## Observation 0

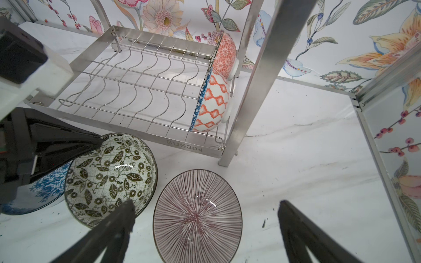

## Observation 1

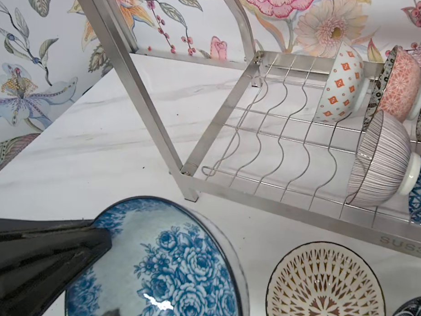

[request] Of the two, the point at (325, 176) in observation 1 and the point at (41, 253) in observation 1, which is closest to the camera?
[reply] the point at (41, 253) in observation 1
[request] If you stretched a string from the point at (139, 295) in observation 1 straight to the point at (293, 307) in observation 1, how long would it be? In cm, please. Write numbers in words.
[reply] eighteen centimetres
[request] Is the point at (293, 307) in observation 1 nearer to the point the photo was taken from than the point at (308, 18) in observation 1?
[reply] yes
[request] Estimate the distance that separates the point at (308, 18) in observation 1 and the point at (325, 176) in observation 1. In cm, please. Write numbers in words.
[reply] thirty centimetres
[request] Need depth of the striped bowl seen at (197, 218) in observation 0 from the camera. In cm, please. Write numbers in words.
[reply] twenty-three centimetres
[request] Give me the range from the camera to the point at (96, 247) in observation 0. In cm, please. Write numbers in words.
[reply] six centimetres
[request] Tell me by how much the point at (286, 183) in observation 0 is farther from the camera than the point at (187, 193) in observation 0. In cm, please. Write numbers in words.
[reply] six centimetres
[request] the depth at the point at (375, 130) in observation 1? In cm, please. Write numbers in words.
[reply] thirty-six centimetres
